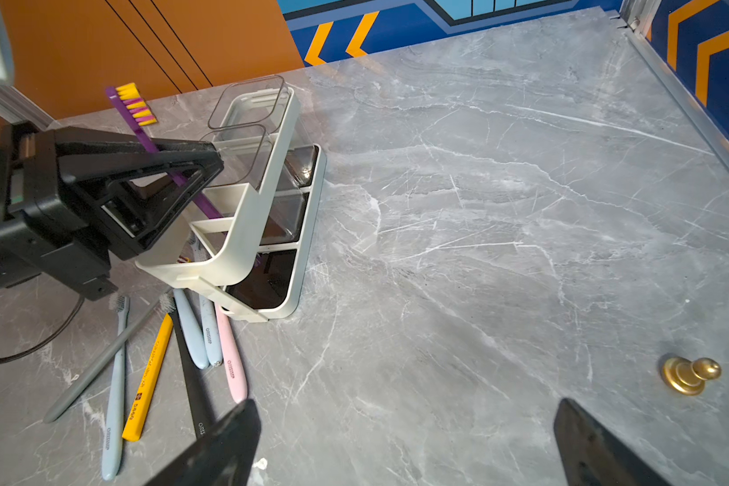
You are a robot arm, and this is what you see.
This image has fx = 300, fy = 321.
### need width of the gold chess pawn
2.4 centimetres

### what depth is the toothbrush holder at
25.0 centimetres

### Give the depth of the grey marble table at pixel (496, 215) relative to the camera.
33.0 centimetres

